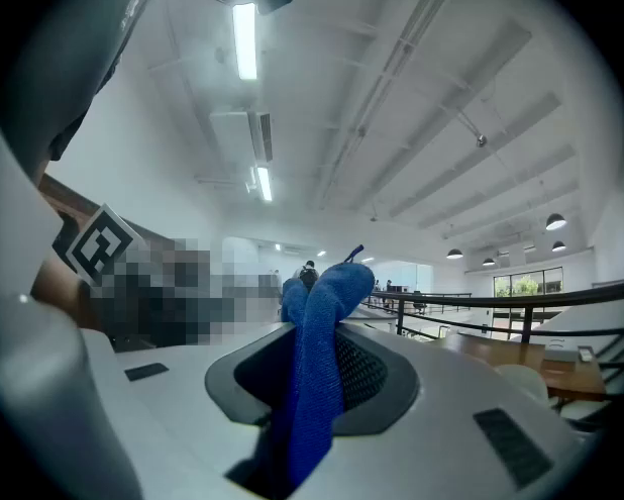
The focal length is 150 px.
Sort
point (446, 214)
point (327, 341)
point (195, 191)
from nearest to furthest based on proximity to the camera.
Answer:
point (327, 341) → point (195, 191) → point (446, 214)

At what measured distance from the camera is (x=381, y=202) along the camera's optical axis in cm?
412.8

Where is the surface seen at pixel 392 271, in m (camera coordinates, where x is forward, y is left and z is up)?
(5.006, -2.814, -0.753)

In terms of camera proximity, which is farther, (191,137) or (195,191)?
(195,191)

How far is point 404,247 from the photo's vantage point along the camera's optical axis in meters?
4.724

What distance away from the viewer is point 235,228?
165.02 inches

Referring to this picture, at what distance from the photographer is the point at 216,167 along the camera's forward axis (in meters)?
2.696

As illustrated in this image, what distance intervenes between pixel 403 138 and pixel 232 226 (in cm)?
464.9

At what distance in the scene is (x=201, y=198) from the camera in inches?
118.07

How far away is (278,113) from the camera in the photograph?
1876 mm

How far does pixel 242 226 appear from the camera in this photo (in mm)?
4219

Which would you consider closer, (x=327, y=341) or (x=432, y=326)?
(x=327, y=341)

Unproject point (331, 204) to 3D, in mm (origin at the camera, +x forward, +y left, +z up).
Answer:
(4471, -592, 1365)

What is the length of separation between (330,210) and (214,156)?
10.977 feet

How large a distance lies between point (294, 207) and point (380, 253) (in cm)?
303.0

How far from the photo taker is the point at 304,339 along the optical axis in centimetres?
9.0

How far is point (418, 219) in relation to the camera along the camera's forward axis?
4452 millimetres

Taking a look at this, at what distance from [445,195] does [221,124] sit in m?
5.031

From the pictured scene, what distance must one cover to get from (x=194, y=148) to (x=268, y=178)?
63.93 inches

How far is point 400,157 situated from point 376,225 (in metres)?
2.416

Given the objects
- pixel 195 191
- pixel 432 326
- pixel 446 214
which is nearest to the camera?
pixel 195 191

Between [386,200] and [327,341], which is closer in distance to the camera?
[327,341]

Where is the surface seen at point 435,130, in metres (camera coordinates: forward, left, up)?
(1.666, -1.993, 1.907)
